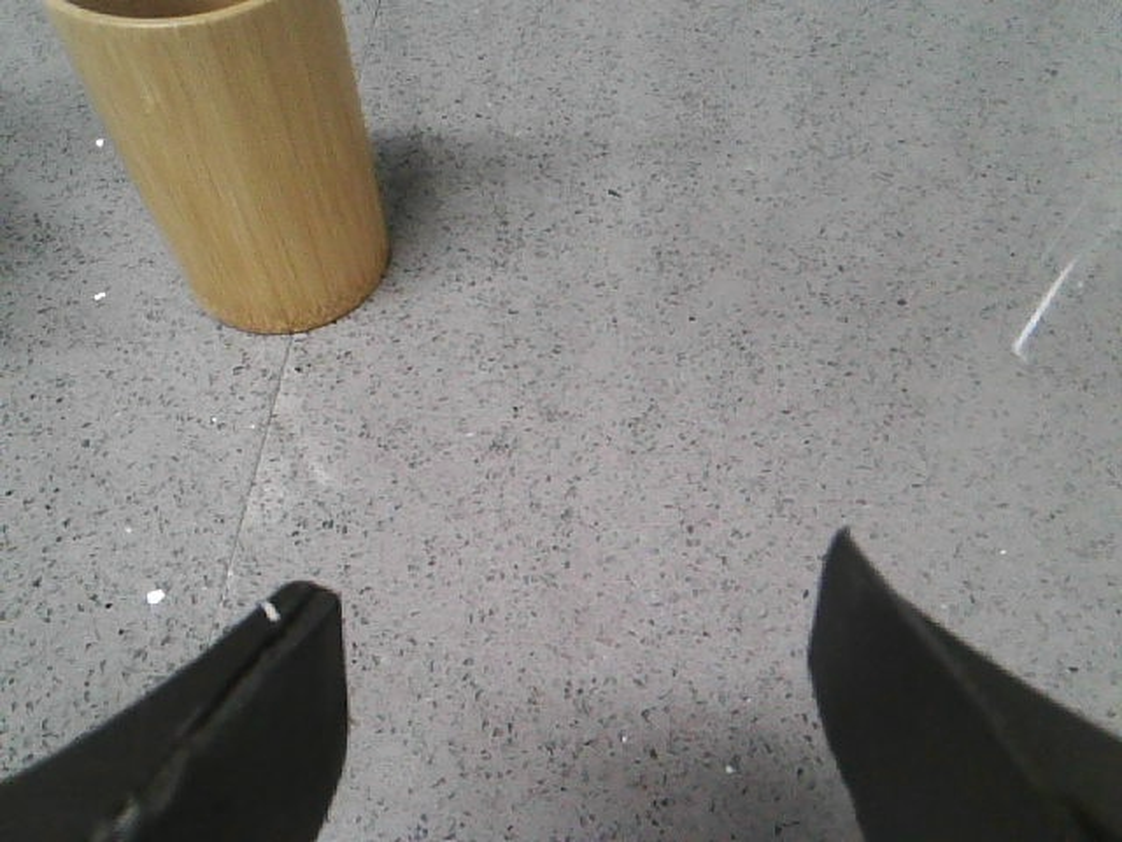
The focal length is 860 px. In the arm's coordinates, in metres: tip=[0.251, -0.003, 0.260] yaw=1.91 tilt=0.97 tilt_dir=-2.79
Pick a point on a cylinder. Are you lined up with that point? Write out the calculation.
Cylinder: at (228, 106)
Going straight down, the gripper lands at: (589, 829)
Offset right in the picture ≈ -0.097 m
Offset up in the picture ≈ 0.171 m
Picture right, in the arm's axes = (cos(yaw), sin(yaw)) = (cos(1.91), sin(1.91)) = (-0.333, 0.943)
Picture up, in the arm's axes = (-sin(yaw), cos(yaw)) = (-0.943, -0.333)
Move = offset right · picture right + offset up · picture up = -0.097 · (-0.333, 0.943) + 0.171 · (-0.943, -0.333) = (-0.129, -0.148) m
New position = tip + move = (0.251, -0.003) + (-0.129, -0.148) = (0.122, -0.151) m
Distance to move = √((-0.129)² + (-0.148)²) = 0.196 m
Lined up (within 0.02 m)? 0.196 ≥ 0.02, so no
